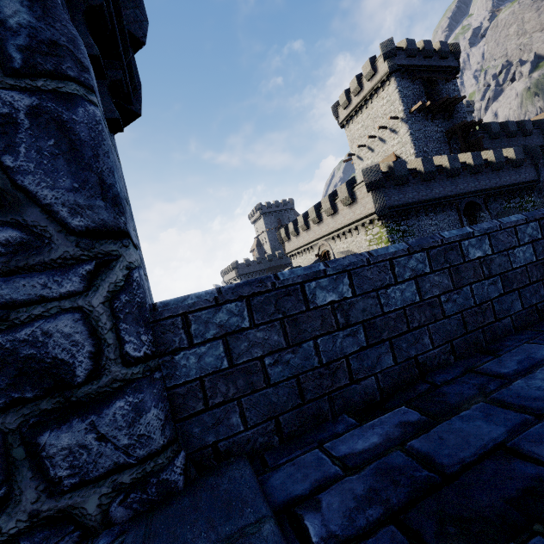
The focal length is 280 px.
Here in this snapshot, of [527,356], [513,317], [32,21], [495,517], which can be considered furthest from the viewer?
[513,317]

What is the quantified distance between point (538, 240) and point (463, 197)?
2685cm

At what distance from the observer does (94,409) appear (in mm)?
1299

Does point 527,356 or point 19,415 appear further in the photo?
point 527,356

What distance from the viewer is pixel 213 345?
1610 millimetres

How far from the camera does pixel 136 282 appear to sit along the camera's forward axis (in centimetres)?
149

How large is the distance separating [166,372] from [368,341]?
4.39ft

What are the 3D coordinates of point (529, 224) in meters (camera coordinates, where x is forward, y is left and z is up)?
(2.66, -2.49, 0.46)

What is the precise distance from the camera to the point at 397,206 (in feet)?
71.7

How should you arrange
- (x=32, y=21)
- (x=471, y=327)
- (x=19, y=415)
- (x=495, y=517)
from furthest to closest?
(x=471, y=327) → (x=32, y=21) → (x=19, y=415) → (x=495, y=517)

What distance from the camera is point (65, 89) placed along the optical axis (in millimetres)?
1426

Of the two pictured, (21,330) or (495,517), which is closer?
(495,517)

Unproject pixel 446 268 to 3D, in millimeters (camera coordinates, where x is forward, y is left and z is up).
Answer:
(2252, -1425, 23)

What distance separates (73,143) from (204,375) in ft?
4.62

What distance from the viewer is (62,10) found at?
4.98ft

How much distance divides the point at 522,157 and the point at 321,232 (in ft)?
66.7

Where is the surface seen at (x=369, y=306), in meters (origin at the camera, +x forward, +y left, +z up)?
(1.98, -0.70, -0.25)

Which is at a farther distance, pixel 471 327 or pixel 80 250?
pixel 471 327

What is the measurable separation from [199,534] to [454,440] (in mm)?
1228

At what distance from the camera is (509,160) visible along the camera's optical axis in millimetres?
26927

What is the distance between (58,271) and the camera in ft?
4.31

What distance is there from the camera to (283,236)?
127ft

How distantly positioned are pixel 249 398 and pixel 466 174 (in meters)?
30.6
